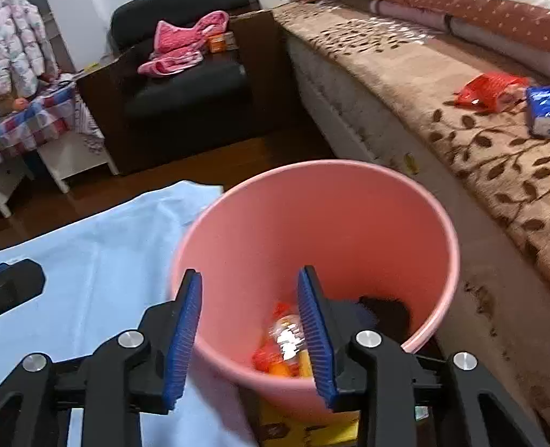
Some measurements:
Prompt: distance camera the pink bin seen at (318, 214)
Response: 13.5 inches from the camera.

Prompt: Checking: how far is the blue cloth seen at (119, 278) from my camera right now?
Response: About 12.5 inches.

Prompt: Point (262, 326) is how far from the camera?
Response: Maybe 14.5 inches.

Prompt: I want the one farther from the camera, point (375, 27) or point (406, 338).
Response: Point (375, 27), by depth.

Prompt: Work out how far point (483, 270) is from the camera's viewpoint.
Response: That's 13.8 inches.

